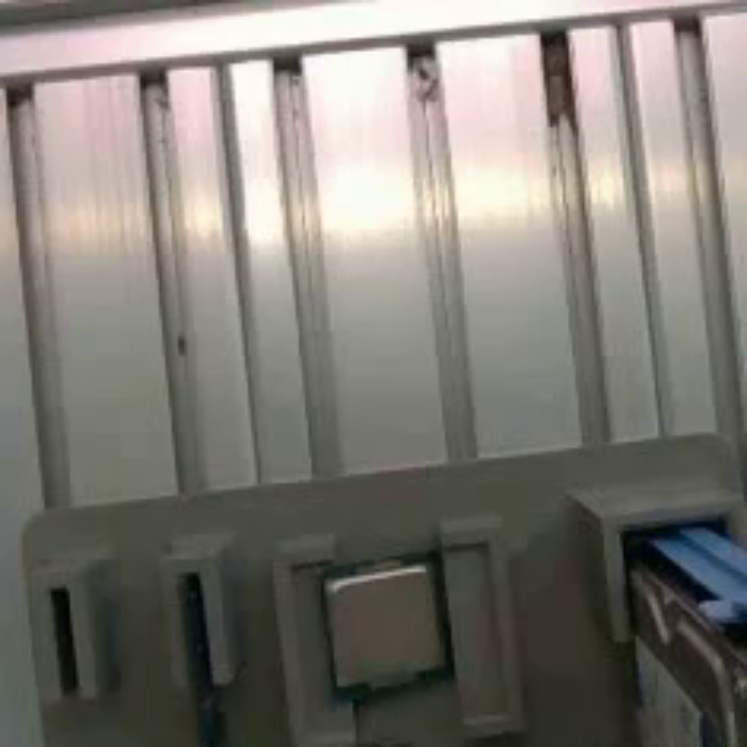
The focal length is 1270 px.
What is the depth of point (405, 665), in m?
0.352
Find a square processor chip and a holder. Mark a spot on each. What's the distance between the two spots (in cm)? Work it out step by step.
Square processor chip: pixel (386, 621), depth ~ 35.2 cm
Holder: pixel (507, 513), depth ~ 36.1 cm
Offset in the image plane ~ 4.5 cm
Depth offset = 36.1 - 35.2 = 0.9 cm
Distance = sqrt(offset in the image plane**2 + depth offset**2) = sqrt(4.5**2 + 0.9**2) = 4.6 cm
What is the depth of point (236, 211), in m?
0.375
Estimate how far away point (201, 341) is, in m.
0.372
